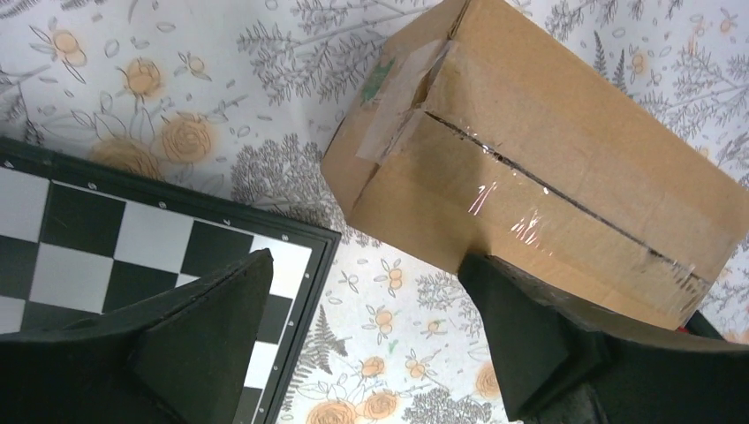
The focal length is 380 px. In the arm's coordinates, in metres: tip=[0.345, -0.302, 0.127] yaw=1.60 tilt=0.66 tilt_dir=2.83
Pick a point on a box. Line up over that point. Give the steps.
Box: pixel (497, 158)
Going straight down, the gripper lands at: (331, 201)
Gap right in the image ~ 0.041 m
Gap up in the image ~ 0.042 m
Image right, in the arm's axes = (cos(yaw), sin(yaw)) = (cos(1.60), sin(1.60)) = (-0.029, 1.000)
Image up, in the arm's axes = (-sin(yaw), cos(yaw)) = (-1.000, -0.029)
Move = gap right * image right + gap up * image up = 0.041 * (-0.029, 1.000) + 0.042 * (-1.000, -0.029) = (-0.043, 0.040) m
Goal = tip + move = (0.345, -0.302) + (-0.043, 0.040) = (0.302, -0.262) m
Distance to move = sqrt((-0.043)**2 + 0.040**2) = 0.059 m
Lined up to begin with (within 0.02 m)? 0.059 >= 0.02, so no
